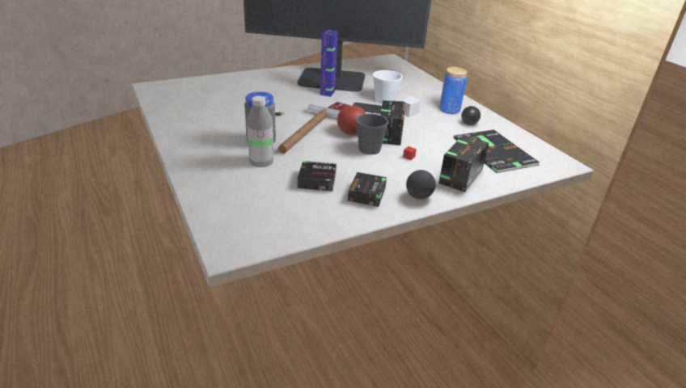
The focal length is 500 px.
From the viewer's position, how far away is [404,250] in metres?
2.296

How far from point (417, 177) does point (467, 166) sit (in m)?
0.128

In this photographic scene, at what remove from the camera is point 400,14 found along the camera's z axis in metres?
1.573

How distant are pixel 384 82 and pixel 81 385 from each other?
138.5cm

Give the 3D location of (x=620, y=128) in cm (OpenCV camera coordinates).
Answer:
(71.2, -16.7, 127.6)

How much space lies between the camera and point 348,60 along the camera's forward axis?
1912mm

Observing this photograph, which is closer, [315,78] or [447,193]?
[447,193]

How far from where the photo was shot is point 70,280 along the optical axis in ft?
6.636

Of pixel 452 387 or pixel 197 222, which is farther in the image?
pixel 452 387

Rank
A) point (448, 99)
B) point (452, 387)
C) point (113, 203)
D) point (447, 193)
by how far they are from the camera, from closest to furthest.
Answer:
point (447, 193) → point (448, 99) → point (452, 387) → point (113, 203)

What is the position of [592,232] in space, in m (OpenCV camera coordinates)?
(0.720, 0.111, 1.437)

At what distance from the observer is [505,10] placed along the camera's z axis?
5.046ft

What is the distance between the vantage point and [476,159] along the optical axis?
114.6 cm

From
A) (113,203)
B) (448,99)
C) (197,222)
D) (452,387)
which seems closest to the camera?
(197,222)

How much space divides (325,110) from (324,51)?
207 mm

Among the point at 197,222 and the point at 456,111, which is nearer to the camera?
the point at 197,222

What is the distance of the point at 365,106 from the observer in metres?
1.533

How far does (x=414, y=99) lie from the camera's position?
150.9 cm

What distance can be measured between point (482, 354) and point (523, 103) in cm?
91.0

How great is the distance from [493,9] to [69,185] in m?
2.221

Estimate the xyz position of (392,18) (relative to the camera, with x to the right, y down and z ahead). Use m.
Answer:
(0.158, -0.556, 1.582)

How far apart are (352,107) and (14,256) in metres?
1.699

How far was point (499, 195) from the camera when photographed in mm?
1163
